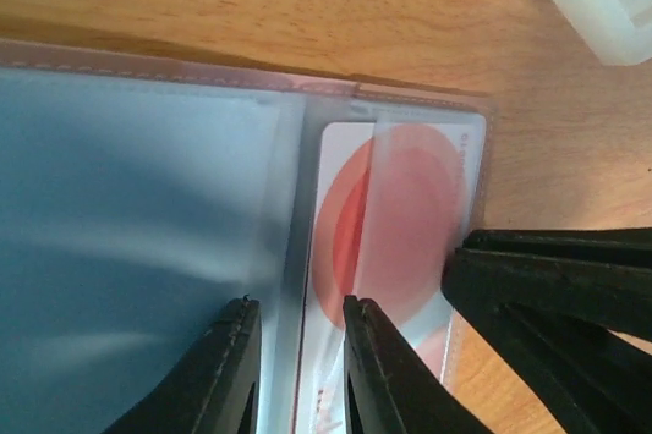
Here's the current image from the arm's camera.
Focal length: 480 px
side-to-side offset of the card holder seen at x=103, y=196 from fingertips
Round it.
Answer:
3 cm left.
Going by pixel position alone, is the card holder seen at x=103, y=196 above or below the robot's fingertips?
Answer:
Above.
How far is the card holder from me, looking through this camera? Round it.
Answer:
8 cm.
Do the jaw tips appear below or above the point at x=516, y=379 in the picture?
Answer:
Above.
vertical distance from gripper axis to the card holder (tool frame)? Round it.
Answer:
3 cm up.
